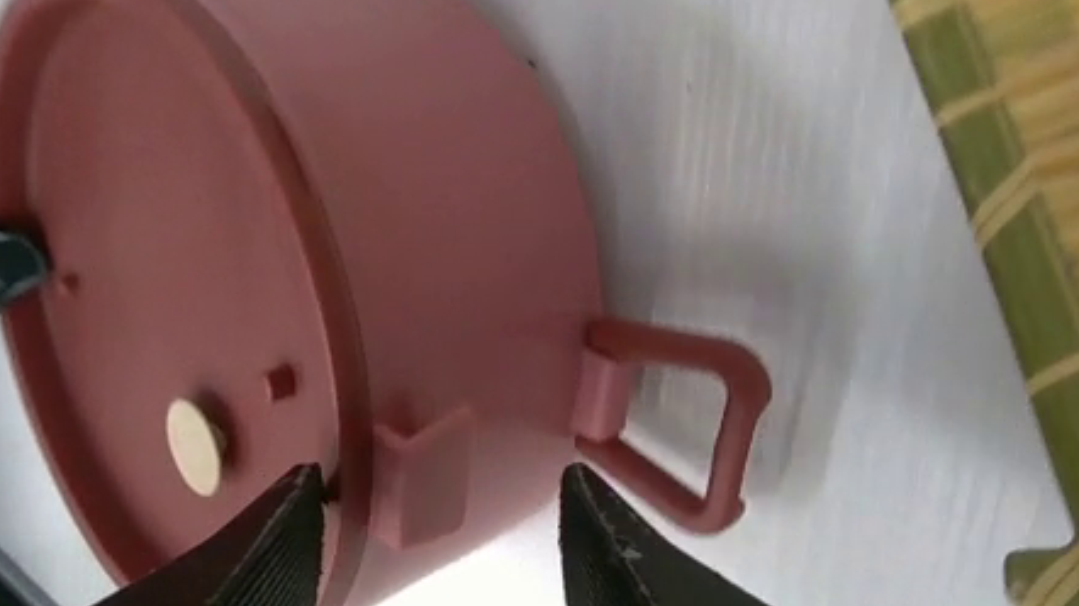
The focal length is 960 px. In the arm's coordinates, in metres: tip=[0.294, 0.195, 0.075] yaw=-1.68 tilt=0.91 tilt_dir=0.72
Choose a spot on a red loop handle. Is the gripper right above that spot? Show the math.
Red loop handle: pixel (624, 341)
Going straight down, the gripper lands at: (453, 470)
Gap right in the image ≈ 0.004 m
Gap up in the image ≈ 0.012 m
Image right, in the arm's axes = (cos(yaw), sin(yaw)) = (cos(-1.68), sin(-1.68)) = (-0.109, -0.994)
Image up, in the arm's axes = (-sin(yaw), cos(yaw)) = (0.994, -0.109)
Move = gap right · image right + gap up · image up = 0.004 · (-0.109, -0.994) + 0.012 · (0.994, -0.109) = (0.011, -0.005) m
Target = tip + move = (0.294, 0.195) + (0.011, -0.005) = (0.305, 0.190) m
Length of the move = √(0.011² + (-0.005)²) = 0.012 m
Lined up (within 0.02 m)? 0.012 < 0.02, so yes
